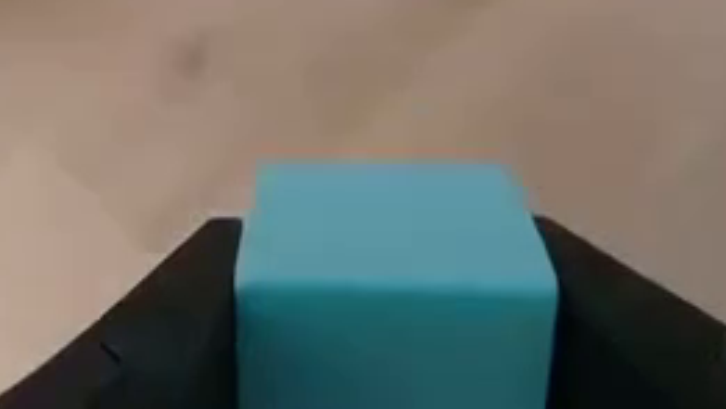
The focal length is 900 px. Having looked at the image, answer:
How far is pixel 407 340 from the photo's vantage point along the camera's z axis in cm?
8.7

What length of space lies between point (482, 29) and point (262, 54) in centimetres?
4.2

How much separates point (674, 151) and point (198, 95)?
0.294 ft

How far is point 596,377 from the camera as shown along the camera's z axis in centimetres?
8.1

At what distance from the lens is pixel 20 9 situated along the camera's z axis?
0.17 m

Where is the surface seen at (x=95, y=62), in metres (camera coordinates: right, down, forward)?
(-0.054, -0.028, 0.176)

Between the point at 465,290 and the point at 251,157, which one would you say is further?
the point at 251,157

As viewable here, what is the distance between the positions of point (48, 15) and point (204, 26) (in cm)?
3.3

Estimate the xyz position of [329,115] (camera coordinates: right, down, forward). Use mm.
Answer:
(-7, -17, 174)

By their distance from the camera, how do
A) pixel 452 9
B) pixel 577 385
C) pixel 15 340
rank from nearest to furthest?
pixel 577 385 → pixel 452 9 → pixel 15 340

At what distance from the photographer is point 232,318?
86mm

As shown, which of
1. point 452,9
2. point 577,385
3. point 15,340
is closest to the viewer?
point 577,385

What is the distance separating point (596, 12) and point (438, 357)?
9.6 cm

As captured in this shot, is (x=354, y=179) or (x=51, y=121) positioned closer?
(x=354, y=179)

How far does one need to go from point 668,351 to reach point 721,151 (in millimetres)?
103

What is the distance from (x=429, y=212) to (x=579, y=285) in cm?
1.8

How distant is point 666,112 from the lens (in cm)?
16.7

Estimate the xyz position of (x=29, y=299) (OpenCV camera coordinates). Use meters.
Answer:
(-0.072, 0.020, 0.191)

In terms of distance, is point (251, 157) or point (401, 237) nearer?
point (401, 237)

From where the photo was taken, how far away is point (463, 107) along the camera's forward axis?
170 millimetres

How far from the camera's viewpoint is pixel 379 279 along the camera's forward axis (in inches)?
3.38

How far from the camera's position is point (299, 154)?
17.6 centimetres

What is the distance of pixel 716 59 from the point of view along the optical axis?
0.16m
